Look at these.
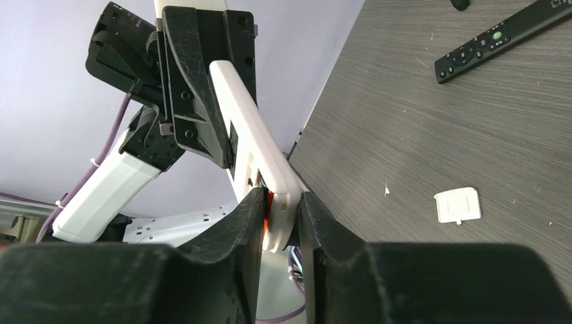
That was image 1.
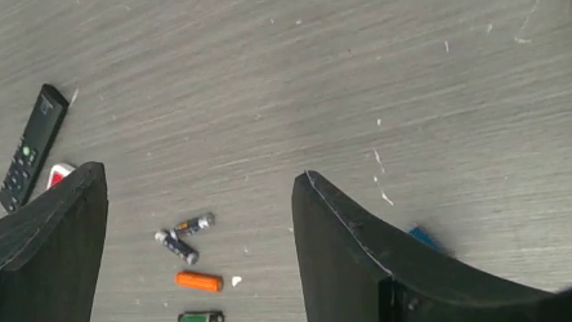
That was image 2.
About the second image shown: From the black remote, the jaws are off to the right as seen in the photo.
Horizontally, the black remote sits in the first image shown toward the right.
